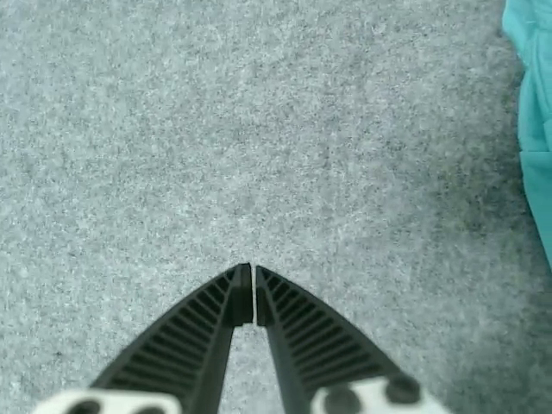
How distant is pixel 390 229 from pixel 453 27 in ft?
0.388

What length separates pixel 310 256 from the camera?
9.35 inches

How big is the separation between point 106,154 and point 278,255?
0.447ft

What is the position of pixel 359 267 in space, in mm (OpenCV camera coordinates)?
(53, 38, 232)

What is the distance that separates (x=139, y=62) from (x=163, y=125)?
46 mm

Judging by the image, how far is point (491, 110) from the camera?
0.218m

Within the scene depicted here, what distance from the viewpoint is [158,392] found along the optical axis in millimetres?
78

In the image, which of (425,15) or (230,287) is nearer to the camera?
(230,287)

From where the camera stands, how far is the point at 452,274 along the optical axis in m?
0.221

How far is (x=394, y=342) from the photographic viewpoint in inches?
8.93

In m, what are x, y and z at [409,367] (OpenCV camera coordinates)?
(0.079, 0.093, 0.224)

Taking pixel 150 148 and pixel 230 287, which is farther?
pixel 150 148

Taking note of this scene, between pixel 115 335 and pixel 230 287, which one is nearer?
pixel 230 287

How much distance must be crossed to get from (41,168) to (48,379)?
148 mm

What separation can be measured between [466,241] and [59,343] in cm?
27.1

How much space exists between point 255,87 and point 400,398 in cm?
20.8

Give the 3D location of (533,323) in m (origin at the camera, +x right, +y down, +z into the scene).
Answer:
(0.142, 0.064, 0.211)

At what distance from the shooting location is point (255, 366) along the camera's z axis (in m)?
0.244

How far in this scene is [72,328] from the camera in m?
0.273

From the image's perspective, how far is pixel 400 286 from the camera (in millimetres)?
227

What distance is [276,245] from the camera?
0.795 ft
